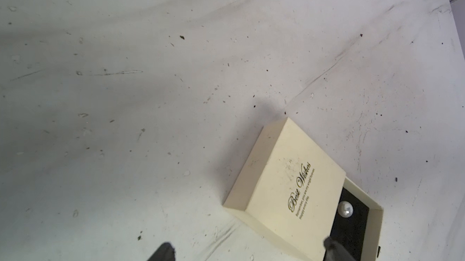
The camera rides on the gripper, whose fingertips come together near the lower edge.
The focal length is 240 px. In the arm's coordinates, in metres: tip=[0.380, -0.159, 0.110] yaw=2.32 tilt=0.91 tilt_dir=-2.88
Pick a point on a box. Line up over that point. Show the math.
Box: pixel (290, 188)
Where the gripper would land: (189, 232)
Gap right in the picture ≈ 0.064 m
Gap up in the picture ≈ 0.029 m
Picture right, in the arm's axes = (cos(yaw), sin(yaw)) = (cos(2.32), sin(2.32)) = (-0.681, 0.732)
Picture up, in the arm's axes = (-sin(yaw), cos(yaw)) = (-0.732, -0.681)
Move = gap right × picture right + gap up × picture up = 0.064 × (-0.681, 0.732) + 0.029 × (-0.732, -0.681) = (-0.065, 0.027) m
Target = tip + move = (0.380, -0.159) + (-0.065, 0.027) = (0.315, -0.132) m
Length of the move = √((-0.065)² + 0.027²) = 0.070 m
Lined up to begin with (within 0.02 m)? 0.070 ≥ 0.02, so no
